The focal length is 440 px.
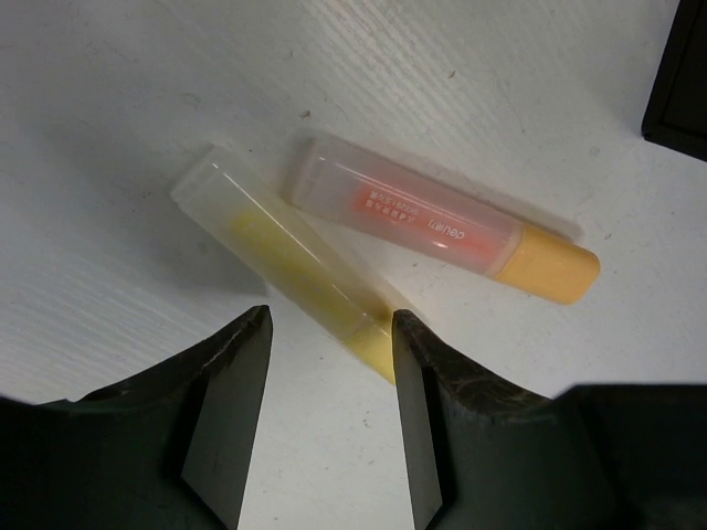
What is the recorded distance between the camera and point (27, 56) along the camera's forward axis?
10.9 cm

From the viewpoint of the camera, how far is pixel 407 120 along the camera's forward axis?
13.6 centimetres

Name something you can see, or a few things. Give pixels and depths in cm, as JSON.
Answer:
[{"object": "orange highlighter", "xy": [442, 221], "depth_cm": 13.9}, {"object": "yellow highlighter", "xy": [288, 260], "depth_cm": 14.2}]

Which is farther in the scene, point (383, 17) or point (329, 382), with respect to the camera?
point (329, 382)

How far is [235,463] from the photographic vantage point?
0.353 feet

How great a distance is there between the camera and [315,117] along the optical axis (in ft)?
0.428

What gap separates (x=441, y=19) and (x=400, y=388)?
0.351ft

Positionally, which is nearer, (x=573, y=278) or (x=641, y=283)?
(x=573, y=278)

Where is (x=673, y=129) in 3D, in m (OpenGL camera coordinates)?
(0.110, 0.047, -0.143)

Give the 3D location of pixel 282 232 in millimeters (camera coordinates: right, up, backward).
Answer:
(-20, 12, -138)

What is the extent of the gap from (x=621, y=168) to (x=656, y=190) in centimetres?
2.2

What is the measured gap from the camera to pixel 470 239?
144 mm

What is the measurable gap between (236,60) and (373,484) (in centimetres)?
22.1

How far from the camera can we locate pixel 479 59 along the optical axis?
0.130 meters

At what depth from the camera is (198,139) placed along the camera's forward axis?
5.02 inches

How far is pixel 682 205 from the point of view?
0.577 feet

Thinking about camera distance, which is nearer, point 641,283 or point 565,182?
point 565,182

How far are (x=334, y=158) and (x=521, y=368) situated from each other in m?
0.146
